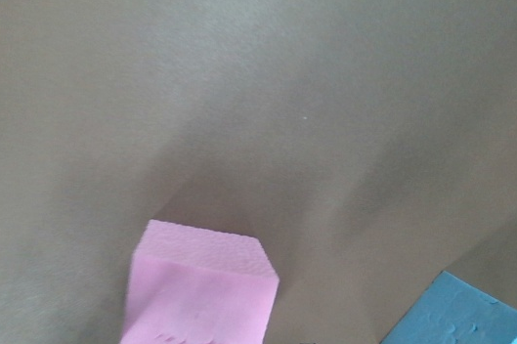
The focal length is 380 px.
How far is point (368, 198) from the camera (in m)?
0.209
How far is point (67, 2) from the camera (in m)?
0.182
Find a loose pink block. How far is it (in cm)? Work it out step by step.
Position in the image: (193, 326)
Edge pixels: (125, 304), (265, 329)
Apparent size = √((265 − 125)² + (329 − 304)²) = 142 px
Real size ≈ 5.9 cm
Depth = focal length × real size / apparent size = 380 × 5.9 / 142 = 15.8 cm
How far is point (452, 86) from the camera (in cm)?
19.8
